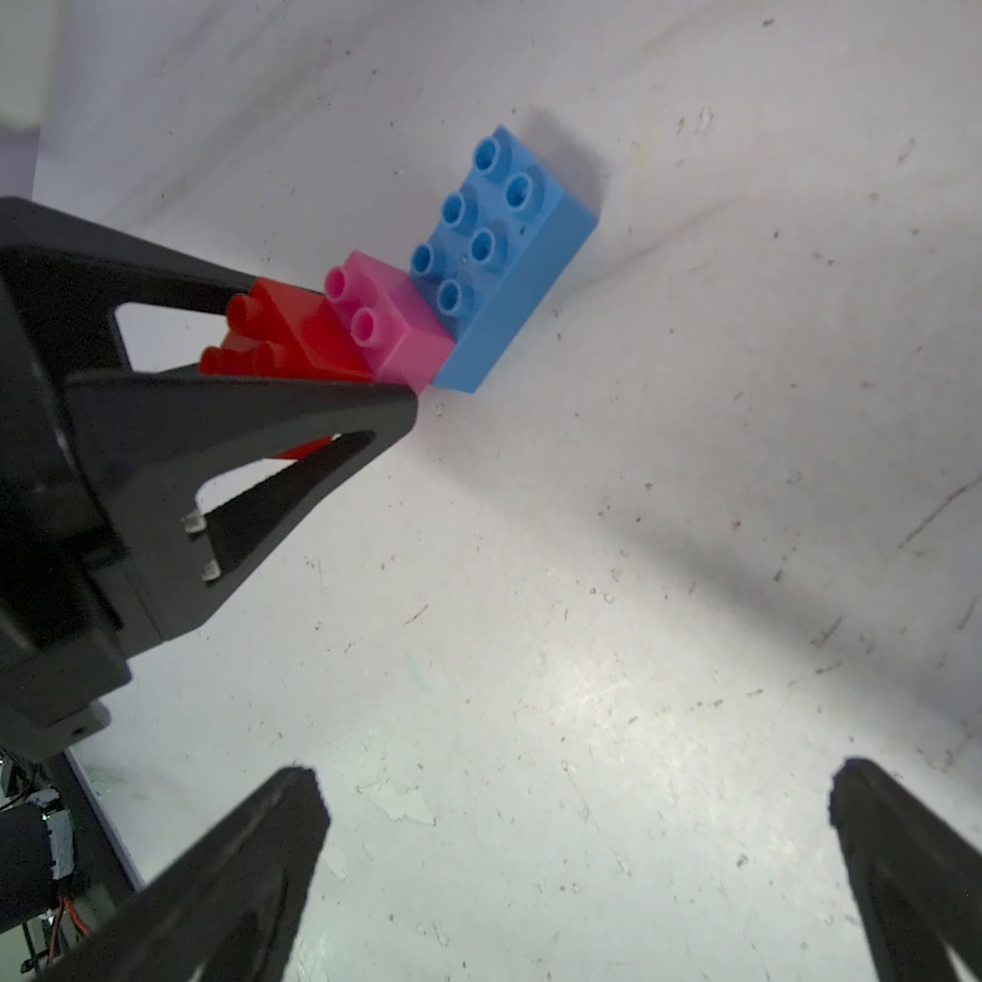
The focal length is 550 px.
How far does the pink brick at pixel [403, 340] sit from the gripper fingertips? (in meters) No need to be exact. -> 0.11 m.
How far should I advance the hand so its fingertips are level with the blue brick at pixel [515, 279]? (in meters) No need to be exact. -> 0.10 m.
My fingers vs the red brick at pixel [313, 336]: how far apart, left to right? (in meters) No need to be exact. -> Left: 0.06 m.
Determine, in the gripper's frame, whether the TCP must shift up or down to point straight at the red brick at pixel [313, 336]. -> Up.
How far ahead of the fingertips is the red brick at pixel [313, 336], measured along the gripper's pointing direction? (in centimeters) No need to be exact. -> 7 cm.
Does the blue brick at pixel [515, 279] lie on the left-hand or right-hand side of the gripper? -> Left.
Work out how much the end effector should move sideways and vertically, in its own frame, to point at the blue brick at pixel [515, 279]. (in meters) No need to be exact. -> Left: 0.02 m, up: 0.07 m.
